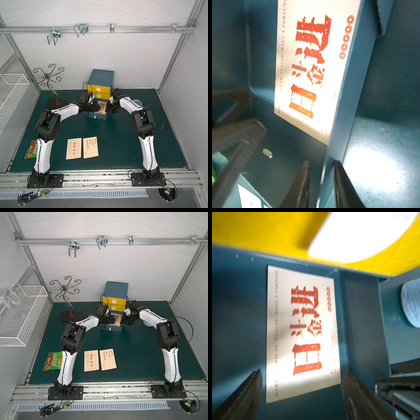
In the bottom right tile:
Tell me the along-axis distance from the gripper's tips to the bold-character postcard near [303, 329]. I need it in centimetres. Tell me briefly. 6.3 centimeters ahead.
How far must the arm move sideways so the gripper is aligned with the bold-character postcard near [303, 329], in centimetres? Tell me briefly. 0.1 centimeters to the right or so.
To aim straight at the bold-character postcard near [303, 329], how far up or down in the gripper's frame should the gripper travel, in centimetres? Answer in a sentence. That's 0.3 centimeters up, gripper frame.
